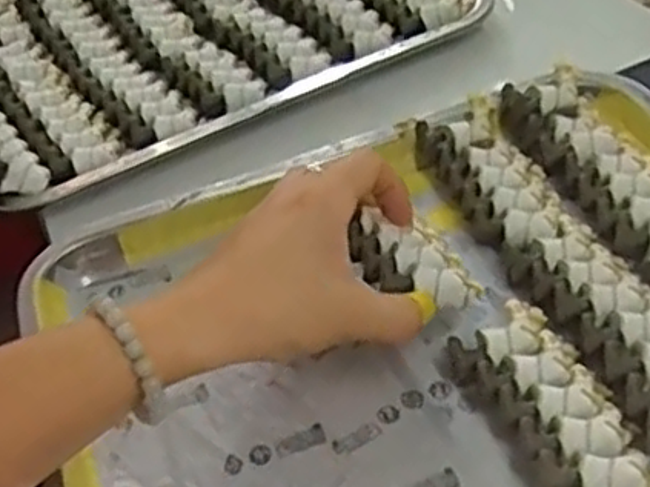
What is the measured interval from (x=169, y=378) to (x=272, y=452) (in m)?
0.063

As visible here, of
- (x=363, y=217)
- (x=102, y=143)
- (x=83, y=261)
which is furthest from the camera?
(x=102, y=143)

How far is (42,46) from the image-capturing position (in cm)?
63.9

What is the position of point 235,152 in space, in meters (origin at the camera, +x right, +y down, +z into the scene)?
(-0.054, -0.055, 0.560)

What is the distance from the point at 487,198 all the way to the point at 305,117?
154 millimetres

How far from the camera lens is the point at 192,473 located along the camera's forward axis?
1.286ft

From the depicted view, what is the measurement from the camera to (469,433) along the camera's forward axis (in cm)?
39.2

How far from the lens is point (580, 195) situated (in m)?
0.461

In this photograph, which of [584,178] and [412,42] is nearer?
[584,178]

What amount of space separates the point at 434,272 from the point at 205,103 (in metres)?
0.216

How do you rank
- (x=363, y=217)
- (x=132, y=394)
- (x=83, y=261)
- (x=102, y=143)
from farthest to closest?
(x=102, y=143) → (x=83, y=261) → (x=363, y=217) → (x=132, y=394)

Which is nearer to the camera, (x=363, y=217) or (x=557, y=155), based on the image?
(x=363, y=217)

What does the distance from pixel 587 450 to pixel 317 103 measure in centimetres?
29.0

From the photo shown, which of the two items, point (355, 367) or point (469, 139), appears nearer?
point (355, 367)

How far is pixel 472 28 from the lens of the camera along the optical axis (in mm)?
592

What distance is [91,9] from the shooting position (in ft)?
2.185

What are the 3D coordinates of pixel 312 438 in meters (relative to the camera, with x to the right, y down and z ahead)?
(-0.005, 0.085, 0.401)

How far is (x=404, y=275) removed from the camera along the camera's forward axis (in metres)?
0.409

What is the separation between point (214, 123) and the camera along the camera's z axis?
550mm

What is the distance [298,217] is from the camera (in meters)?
0.379

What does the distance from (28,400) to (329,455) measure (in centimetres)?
12.8

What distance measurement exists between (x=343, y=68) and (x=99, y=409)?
0.294 meters

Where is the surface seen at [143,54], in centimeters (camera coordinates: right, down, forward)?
(-12.1, -12.6, 61.1)
